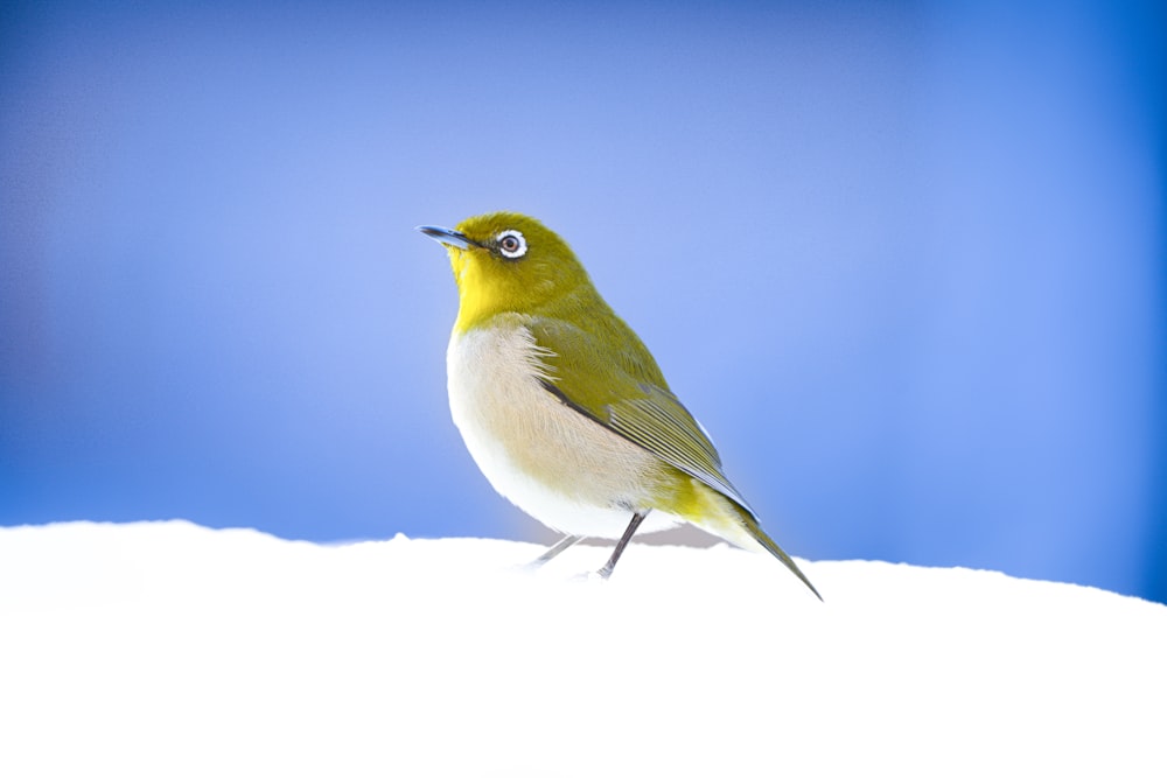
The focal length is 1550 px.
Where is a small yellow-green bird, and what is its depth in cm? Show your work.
Pixel: (575, 398)
Endpoints: (435, 226), (820, 597)
Size in the image = sqrt((820 - 435)^2 + (597 - 226)^2) = 535 px
Physical size: about 10.4 cm
Distance = focal length * physical size / size in the image = 1550 * 10.4 / 535 = 30.1 cm
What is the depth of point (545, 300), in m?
0.311
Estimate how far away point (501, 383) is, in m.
0.297
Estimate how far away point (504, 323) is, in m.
0.304
